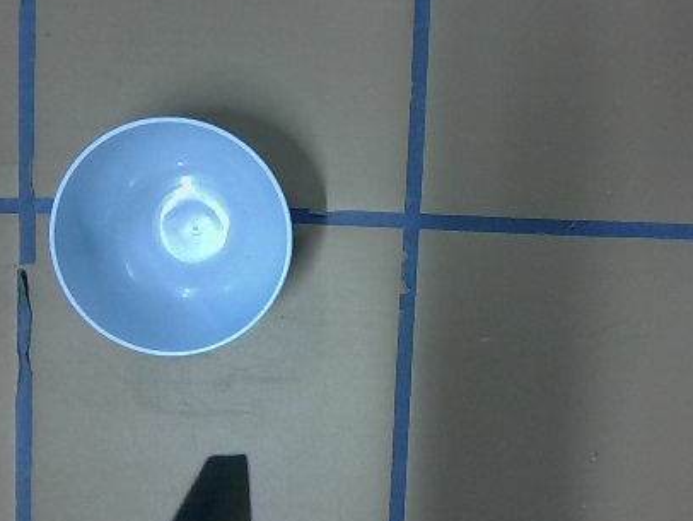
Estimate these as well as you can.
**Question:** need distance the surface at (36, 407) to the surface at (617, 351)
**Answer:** approx 380 mm

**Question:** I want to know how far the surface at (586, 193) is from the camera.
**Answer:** About 492 mm from the camera.

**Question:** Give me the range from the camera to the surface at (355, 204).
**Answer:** It's roughly 505 mm from the lens.

